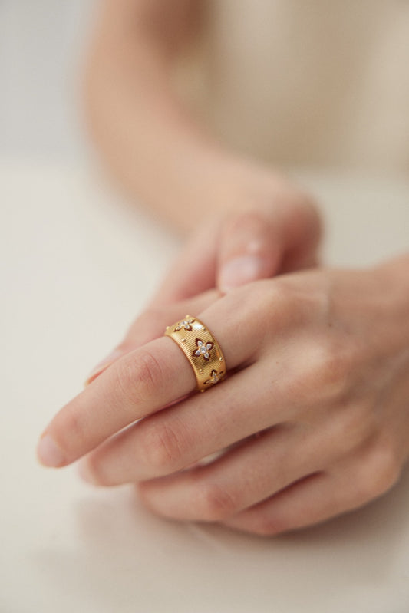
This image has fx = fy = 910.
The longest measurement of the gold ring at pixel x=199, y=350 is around 1.9 cm.
